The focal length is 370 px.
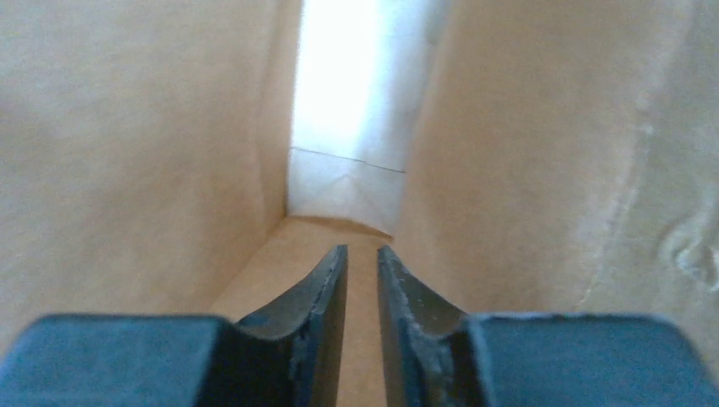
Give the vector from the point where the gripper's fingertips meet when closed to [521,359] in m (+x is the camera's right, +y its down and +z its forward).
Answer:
(0.014, -0.005, -0.119)

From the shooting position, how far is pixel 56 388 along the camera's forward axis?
3.0 centimetres

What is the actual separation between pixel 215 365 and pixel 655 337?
4.0 cm

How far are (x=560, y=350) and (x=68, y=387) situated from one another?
0.04m

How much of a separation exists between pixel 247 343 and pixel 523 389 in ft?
0.09

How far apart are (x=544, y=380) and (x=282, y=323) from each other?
53 millimetres

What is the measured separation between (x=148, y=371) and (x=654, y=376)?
0.04 meters

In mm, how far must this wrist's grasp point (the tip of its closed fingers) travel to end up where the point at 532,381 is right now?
121

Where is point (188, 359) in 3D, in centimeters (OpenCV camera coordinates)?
(-1.5, 1.3, 3.1)

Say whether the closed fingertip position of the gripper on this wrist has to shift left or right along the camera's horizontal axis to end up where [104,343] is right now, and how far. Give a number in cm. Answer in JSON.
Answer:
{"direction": "left", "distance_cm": 2.2}

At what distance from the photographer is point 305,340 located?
0.217 ft

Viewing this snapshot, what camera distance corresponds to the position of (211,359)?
33mm

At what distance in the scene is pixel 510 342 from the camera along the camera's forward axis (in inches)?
1.25

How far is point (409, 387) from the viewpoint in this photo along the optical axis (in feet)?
0.20

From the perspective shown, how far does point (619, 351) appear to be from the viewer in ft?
0.10

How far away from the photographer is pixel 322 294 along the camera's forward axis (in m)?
0.09

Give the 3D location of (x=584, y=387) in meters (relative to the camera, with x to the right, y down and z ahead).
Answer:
(0.018, 0.015, 0.029)

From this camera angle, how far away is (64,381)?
0.03m

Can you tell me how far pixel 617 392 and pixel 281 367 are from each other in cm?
3.8

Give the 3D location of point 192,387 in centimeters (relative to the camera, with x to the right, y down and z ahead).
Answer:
(-1.4, 1.5, 3.0)

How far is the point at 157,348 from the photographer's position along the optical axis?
0.03 metres
